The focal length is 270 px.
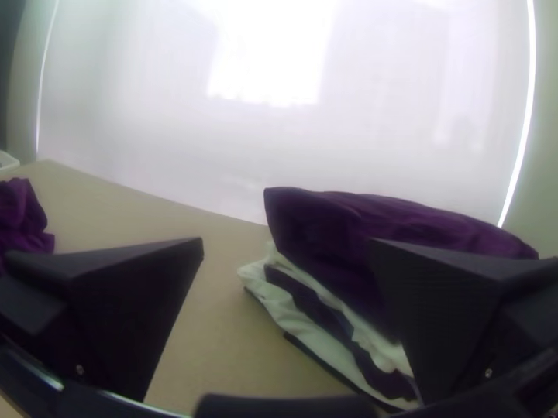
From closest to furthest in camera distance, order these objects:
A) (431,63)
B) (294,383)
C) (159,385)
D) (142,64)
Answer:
(159,385), (294,383), (431,63), (142,64)

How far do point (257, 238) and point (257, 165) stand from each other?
22.8 cm

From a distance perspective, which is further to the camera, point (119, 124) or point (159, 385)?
point (119, 124)

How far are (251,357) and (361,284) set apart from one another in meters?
0.146

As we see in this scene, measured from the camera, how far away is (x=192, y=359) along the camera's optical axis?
0.244 metres

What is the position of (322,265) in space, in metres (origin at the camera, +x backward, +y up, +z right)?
(-0.270, -0.060, 0.045)

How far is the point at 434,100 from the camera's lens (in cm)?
54.5

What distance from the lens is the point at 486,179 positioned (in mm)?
576

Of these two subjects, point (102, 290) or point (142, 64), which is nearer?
point (102, 290)

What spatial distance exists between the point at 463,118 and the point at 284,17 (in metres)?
0.538

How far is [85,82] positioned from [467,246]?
1.138 m

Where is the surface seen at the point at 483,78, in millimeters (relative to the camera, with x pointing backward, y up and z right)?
(-491, 331, 550)

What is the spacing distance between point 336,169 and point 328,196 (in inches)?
13.96

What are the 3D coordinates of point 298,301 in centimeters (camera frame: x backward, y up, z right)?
(-30.8, -11.2, 2.3)

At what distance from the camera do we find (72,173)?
2.091 ft

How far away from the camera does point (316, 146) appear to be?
0.640 meters

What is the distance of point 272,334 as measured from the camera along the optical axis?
305 mm

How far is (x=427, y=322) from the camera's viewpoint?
0.065 m

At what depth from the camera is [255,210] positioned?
72.0 centimetres

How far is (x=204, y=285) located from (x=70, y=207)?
0.381 meters

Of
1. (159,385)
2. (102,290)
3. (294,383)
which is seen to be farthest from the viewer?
(294,383)

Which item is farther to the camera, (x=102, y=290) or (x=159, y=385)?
(x=159, y=385)

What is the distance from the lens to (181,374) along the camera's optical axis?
0.221 meters
